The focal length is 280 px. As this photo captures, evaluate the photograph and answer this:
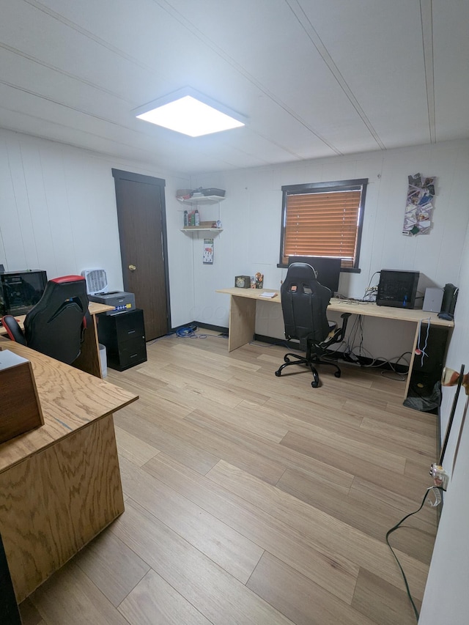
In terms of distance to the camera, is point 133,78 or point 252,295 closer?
point 133,78

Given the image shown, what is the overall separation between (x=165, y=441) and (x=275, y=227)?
2.85 m

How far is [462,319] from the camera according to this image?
1.92 metres

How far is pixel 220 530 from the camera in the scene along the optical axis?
145 cm

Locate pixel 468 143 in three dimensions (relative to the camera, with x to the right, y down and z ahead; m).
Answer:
(2.12, -1.53, 2.55)

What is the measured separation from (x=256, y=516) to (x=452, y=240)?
296 cm

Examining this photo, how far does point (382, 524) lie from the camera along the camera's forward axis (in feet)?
4.92

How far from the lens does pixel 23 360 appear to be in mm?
958

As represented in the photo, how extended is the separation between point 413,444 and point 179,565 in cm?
178

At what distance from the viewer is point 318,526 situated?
149cm

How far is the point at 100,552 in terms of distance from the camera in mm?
1342

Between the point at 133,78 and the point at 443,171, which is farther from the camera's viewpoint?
the point at 443,171

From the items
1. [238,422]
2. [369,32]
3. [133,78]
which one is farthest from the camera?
[238,422]

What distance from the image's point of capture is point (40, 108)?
2.04 m

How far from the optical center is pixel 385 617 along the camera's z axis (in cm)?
113

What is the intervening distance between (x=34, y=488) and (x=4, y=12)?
1.95 metres

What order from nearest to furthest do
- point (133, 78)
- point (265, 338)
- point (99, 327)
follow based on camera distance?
point (133, 78) → point (99, 327) → point (265, 338)

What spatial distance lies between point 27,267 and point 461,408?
11.6ft

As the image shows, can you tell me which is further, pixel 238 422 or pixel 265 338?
pixel 265 338

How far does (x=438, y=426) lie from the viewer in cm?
224

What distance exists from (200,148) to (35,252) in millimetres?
1966

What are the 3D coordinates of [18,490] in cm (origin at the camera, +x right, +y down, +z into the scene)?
(-84, 69, 109)

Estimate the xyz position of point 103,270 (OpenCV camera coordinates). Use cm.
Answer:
(-158, -51, 341)
